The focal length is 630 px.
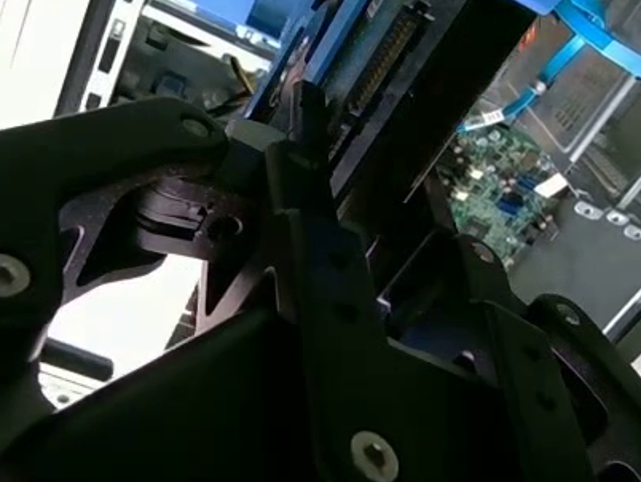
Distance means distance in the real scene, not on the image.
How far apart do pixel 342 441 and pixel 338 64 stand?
11.1 cm

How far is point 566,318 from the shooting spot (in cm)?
12.0

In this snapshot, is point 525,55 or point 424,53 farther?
point 525,55

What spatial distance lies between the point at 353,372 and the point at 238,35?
0.240 m

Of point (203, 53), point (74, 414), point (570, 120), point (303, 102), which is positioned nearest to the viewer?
point (74, 414)

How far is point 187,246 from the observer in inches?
4.36

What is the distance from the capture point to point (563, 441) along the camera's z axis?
0.084 metres

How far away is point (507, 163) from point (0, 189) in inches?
17.71

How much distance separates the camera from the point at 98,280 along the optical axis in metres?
0.101

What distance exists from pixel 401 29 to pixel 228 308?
0.068 meters

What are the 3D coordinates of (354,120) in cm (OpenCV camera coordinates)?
(0.7, -2.6, 13.3)

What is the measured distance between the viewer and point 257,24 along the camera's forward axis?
0.913 ft

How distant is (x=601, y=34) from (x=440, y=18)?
7.75 inches

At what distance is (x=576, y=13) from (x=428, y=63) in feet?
0.665

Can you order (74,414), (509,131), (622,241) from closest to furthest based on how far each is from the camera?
(74,414)
(622,241)
(509,131)

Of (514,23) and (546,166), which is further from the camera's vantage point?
(546,166)

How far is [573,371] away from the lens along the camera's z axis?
11.3 cm

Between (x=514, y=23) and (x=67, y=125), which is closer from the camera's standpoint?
(x=67, y=125)

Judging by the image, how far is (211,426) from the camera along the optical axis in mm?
70

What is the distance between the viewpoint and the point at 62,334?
0.390 metres

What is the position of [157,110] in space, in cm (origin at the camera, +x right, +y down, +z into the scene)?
(-2.8, -2.2, 10.5)

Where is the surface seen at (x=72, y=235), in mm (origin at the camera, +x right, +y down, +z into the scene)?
(-36, -1, 91)

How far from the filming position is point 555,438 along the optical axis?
84mm
